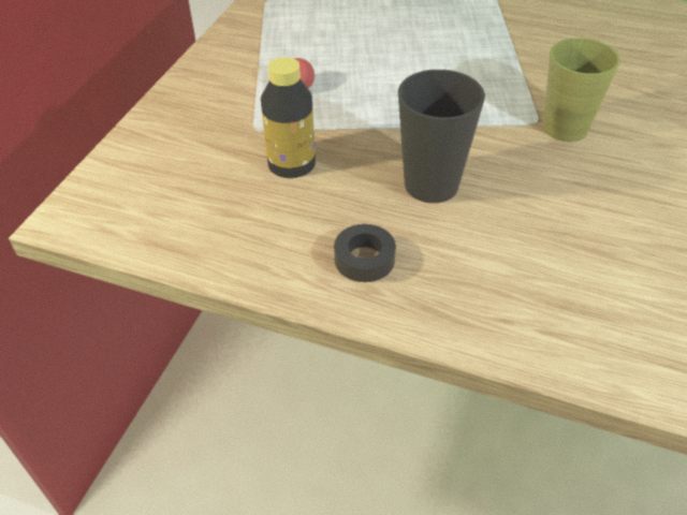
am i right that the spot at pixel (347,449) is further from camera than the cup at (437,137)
yep
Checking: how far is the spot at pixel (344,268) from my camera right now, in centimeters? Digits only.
65.6
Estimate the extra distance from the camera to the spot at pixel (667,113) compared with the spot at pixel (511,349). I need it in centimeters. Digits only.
22.2
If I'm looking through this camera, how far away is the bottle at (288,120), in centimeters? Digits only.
70.2
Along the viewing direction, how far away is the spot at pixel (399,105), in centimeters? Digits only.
66.4
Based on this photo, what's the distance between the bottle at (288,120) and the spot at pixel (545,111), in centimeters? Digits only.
29.3
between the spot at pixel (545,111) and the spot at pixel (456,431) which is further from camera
spot at pixel (456,431)
